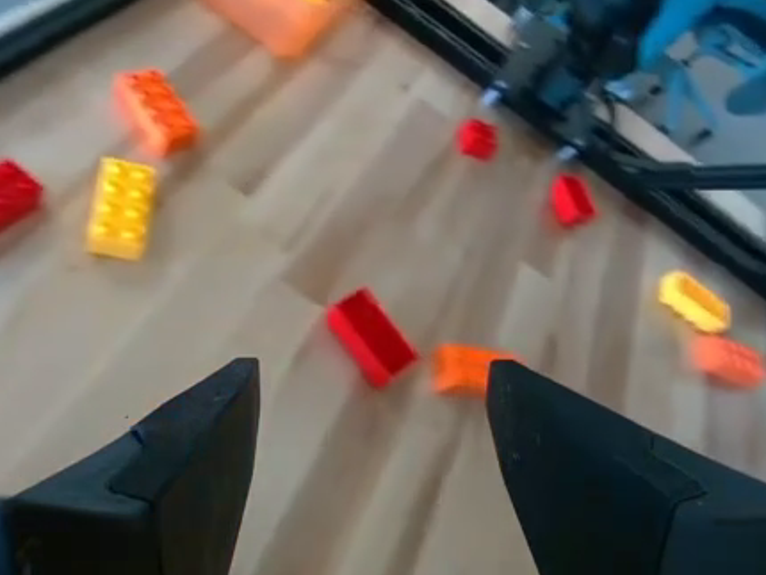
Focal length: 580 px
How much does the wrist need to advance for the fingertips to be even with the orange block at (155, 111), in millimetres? 337 mm
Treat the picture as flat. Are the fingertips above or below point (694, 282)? Below
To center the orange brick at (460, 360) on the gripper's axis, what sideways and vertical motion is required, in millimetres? Right: 82 mm, down: 135 mm
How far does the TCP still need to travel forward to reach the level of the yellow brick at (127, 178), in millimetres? 281 mm
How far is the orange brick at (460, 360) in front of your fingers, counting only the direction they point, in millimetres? 276 mm
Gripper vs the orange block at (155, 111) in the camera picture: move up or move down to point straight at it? Up
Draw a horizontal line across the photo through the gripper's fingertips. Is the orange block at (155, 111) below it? No
